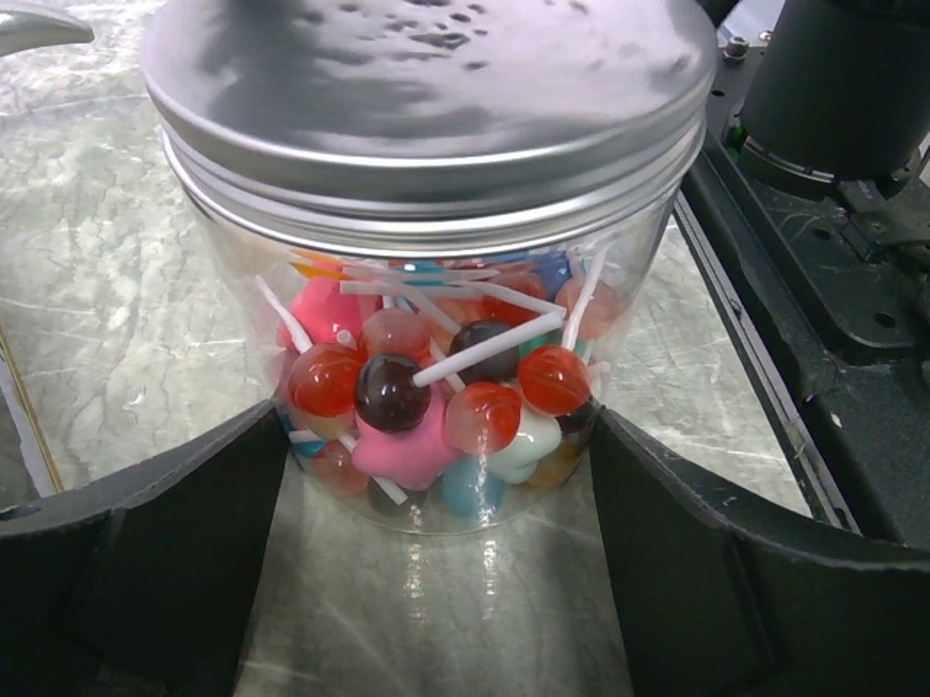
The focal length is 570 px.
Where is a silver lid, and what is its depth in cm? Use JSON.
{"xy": [340, 127], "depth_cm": 6.6}
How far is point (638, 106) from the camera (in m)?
0.07
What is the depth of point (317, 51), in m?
0.08
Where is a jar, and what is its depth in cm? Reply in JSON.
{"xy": [430, 185], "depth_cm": 6.3}
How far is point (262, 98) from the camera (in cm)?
7.0
